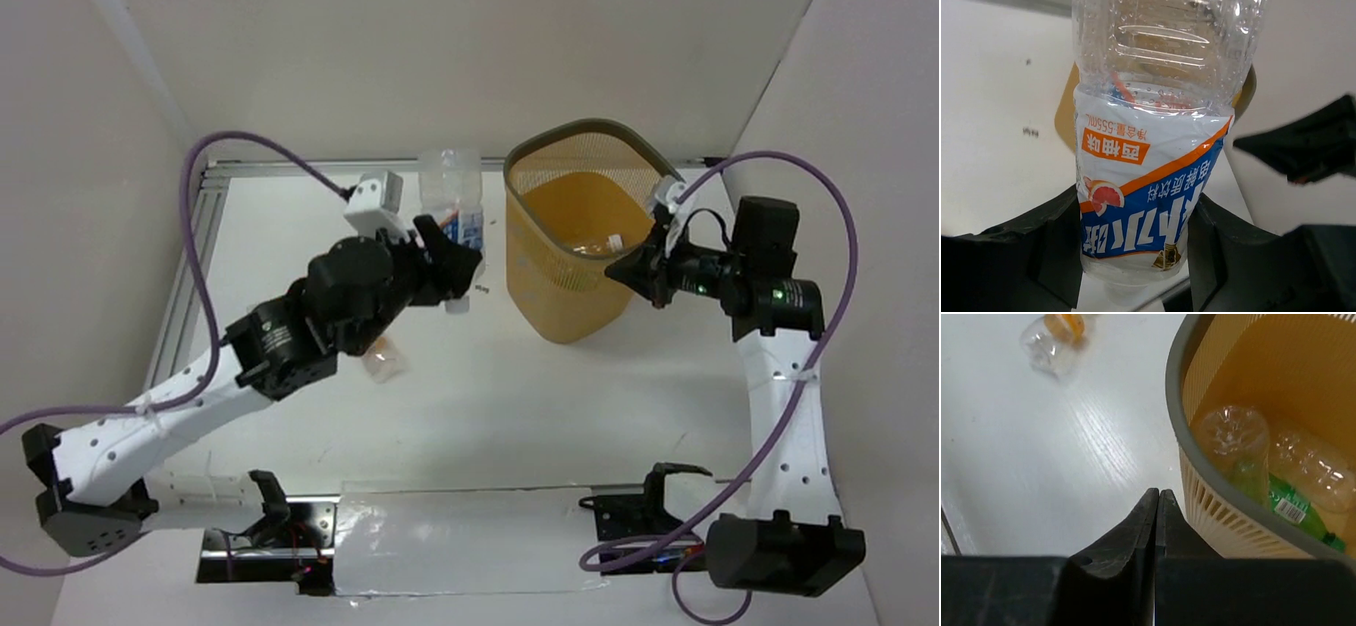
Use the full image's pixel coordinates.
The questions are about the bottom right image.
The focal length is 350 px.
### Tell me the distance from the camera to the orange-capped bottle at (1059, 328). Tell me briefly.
It's 52.0 centimeters away.

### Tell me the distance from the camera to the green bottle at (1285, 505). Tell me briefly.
It's 38.5 centimeters away.

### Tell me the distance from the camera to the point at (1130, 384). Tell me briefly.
It's 51.8 centimeters away.

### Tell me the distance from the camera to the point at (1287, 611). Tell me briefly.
It's 3.0 centimeters away.

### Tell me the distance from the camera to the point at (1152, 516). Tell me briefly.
It's 11.1 centimeters away.

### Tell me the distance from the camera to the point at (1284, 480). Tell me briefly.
It's 40.7 centimeters away.

